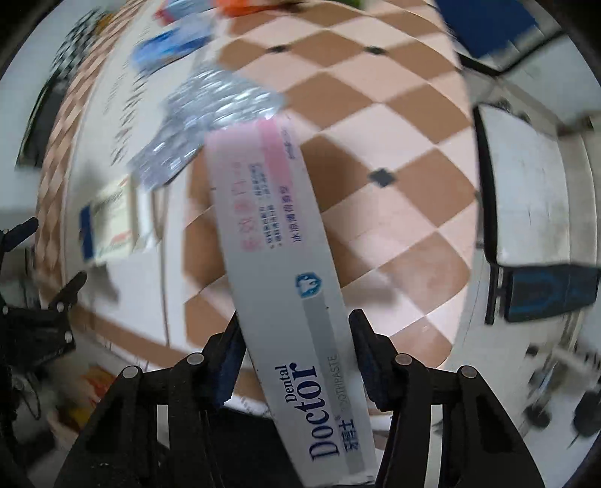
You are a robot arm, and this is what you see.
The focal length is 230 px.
the point at column 364, row 119 distance to camera (metres) = 0.132
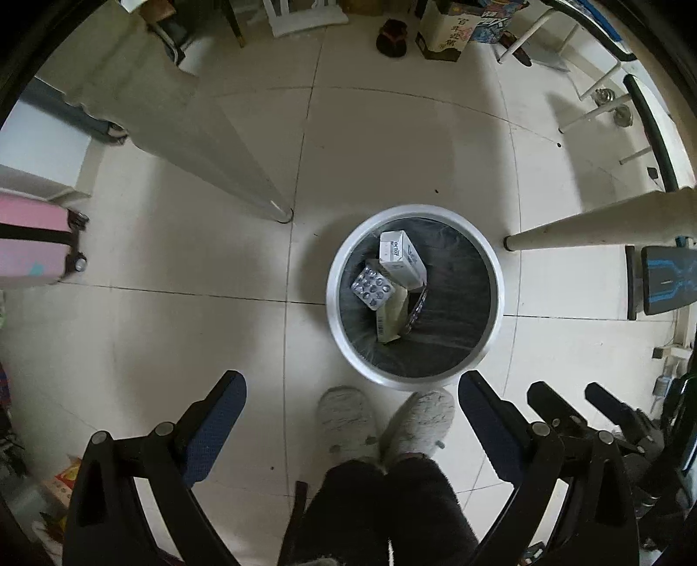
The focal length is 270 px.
the point at column 123, row 280 distance to camera (metres) = 0.554
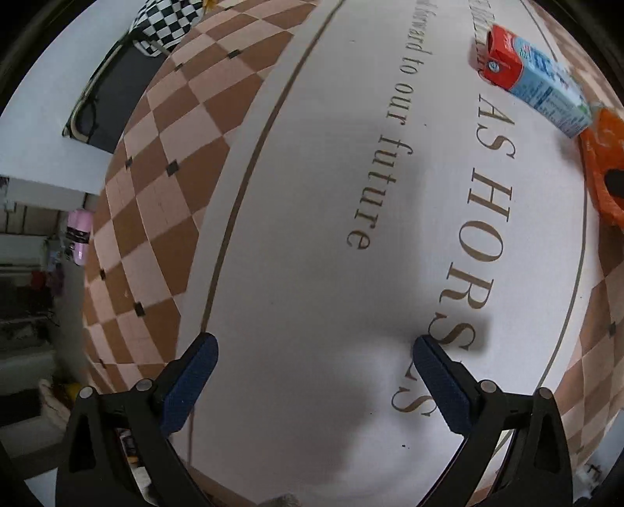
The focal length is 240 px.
the point at column 161, row 148 distance to camera (metres) = 0.151
